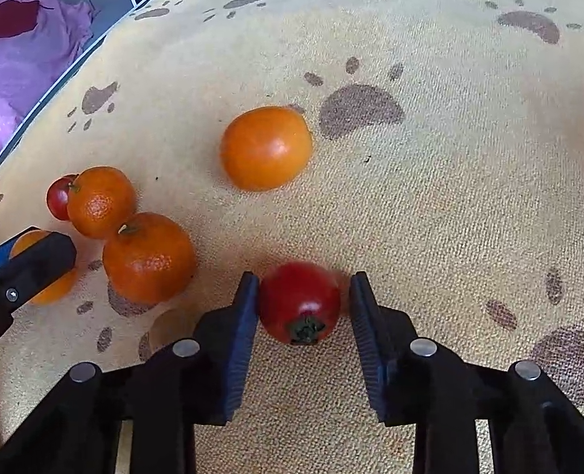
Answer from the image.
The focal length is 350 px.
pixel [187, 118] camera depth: 206 mm
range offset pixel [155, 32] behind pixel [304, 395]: 170 mm
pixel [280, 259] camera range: 145 mm
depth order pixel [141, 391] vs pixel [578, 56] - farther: pixel [578, 56]
